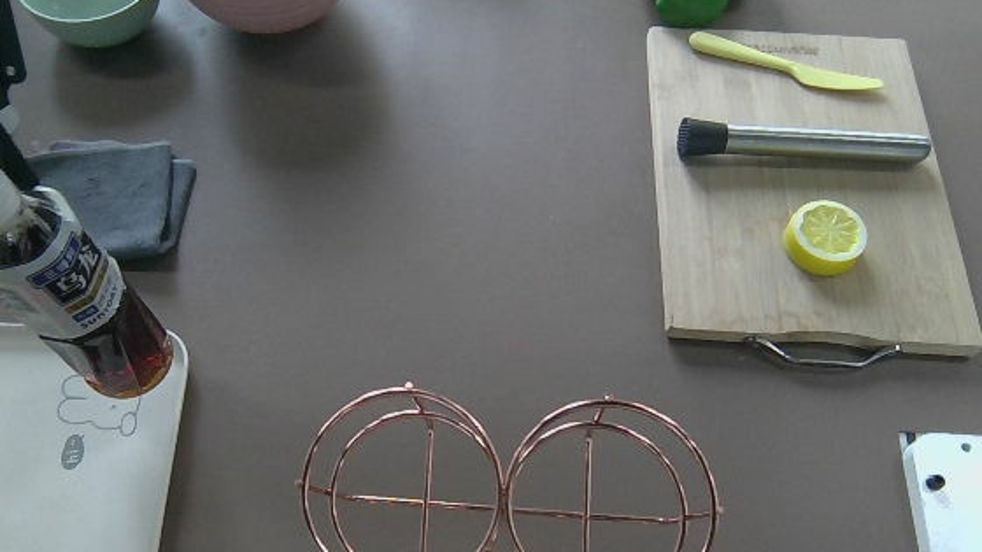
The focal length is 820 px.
Which side edge of the frame is the lemon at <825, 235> closest to: left or right? Answer in JSON.
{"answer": "right"}
If you listed the objects in the order a Hebrew reader scans a line, which comes first, the lemon or the bottle at <28, 251>? Answer in JSON.
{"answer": "the lemon"}
Does the bottle at <28, 251> fall short of being as far from the camera as the lemon? Answer in JSON.
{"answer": "yes"}
After a horizontal flip (left swapped with right), which half of the image would the bottle at <28, 251> be in, right or left? Answer in JSON.
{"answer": "right"}
